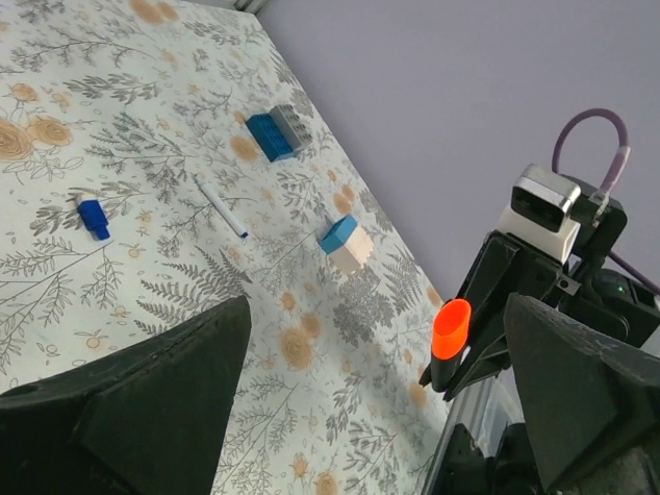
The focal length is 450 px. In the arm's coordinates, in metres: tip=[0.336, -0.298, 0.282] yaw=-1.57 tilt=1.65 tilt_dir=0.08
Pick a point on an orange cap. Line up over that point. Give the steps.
Orange cap: at (454, 317)
Where the gripper would land: (52, 491)
Offset right in the image ≈ 0.087 m
Offset up in the image ≈ 0.058 m
Image right, in the arm's axes = (cos(yaw), sin(yaw)) = (cos(-1.57), sin(-1.57)) = (0.001, -1.000)
Image up, in the arm's axes = (-sin(yaw), cos(yaw)) = (1.000, 0.001)
Move = offset right × image right + offset up × image up = 0.087 × (0.001, -1.000) + 0.058 × (1.000, 0.001) = (0.058, -0.087) m
New position = tip + move = (0.336, -0.298) + (0.058, -0.087) = (0.394, -0.385) m
Length of the move = √(0.058² + (-0.087)²) = 0.105 m
Lined up before the move (within 0.02 m)? 0.105 ≥ 0.02, so no
